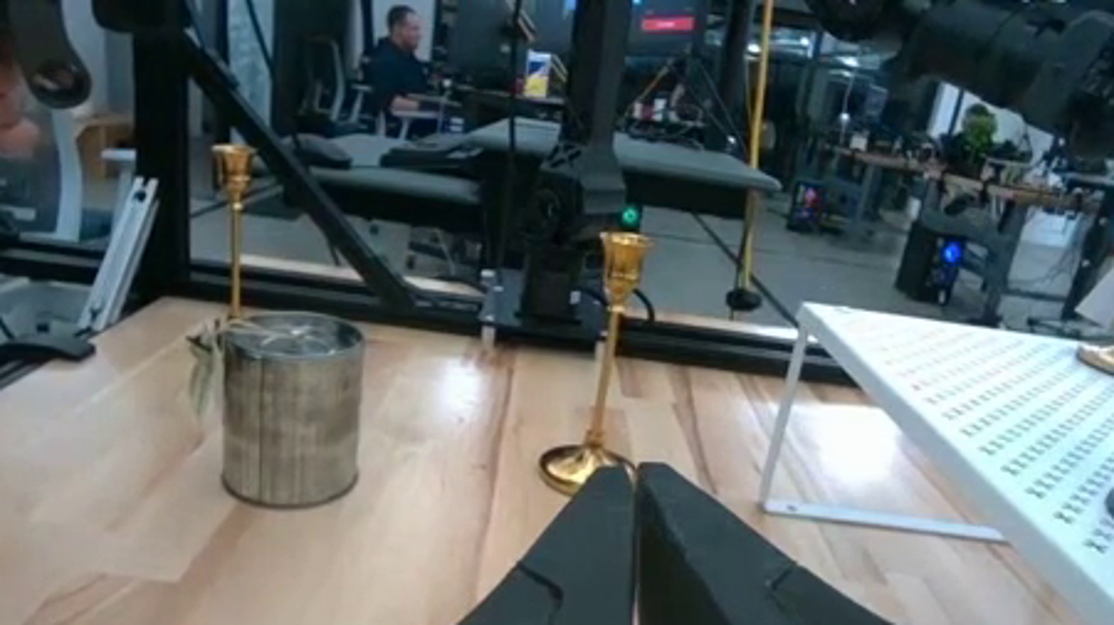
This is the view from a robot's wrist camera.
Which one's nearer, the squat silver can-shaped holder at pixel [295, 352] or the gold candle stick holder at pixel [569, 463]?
The closer one is the squat silver can-shaped holder.

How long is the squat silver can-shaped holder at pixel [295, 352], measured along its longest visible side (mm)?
Somewhere around 107 millimetres.

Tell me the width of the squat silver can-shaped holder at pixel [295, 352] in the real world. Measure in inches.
Just about 2.8 inches.

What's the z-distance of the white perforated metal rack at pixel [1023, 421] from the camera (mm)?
It's about 337 millimetres away.

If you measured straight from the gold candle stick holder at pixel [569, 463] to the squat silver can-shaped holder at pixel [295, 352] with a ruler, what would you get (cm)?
About 19.2 centimetres apart.

